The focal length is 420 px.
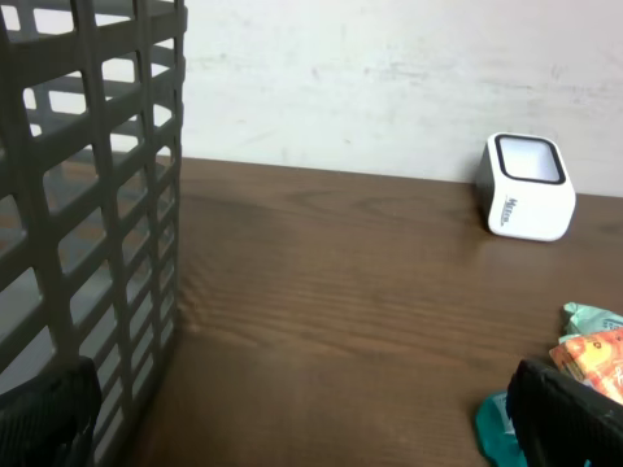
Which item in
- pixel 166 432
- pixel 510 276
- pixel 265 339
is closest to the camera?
pixel 166 432

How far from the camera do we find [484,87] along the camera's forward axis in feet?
1.780

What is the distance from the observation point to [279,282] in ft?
1.268

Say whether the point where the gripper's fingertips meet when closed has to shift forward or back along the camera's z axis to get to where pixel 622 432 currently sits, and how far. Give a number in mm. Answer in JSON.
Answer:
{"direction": "back", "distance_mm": 32}

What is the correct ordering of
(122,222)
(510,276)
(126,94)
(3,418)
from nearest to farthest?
(3,418) → (126,94) → (122,222) → (510,276)

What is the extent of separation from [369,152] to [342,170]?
1.84 inches

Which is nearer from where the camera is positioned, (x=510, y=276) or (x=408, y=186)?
(x=510, y=276)

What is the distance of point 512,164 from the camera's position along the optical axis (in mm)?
491

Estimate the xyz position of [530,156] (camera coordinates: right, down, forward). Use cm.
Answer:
(25.9, -9.1, 50.2)

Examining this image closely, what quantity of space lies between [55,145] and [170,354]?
8.75 inches

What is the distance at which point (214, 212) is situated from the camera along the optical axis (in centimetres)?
48.4

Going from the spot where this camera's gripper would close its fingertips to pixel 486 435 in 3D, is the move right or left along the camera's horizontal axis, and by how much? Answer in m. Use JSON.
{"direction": "right", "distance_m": 0.109}

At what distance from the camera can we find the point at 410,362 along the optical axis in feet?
1.041

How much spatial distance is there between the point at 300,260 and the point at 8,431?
1.171 ft

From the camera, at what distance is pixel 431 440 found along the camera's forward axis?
0.265 m

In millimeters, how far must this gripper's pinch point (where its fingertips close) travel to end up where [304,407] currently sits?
199

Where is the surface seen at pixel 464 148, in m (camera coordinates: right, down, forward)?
(0.210, -0.117, 0.586)

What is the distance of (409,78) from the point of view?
1.776 feet

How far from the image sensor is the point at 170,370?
0.293 metres

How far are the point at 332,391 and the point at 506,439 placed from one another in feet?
0.358

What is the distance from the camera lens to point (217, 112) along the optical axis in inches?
22.78

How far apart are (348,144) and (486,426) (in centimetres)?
41.6

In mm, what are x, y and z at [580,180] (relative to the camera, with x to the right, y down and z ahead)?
(383, -75, 603)

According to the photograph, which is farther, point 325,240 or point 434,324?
point 325,240

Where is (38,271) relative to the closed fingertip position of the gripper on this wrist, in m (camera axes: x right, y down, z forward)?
(-0.076, -0.023, 0.024)

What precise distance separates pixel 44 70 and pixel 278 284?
294 mm

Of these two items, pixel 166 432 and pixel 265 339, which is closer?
pixel 166 432
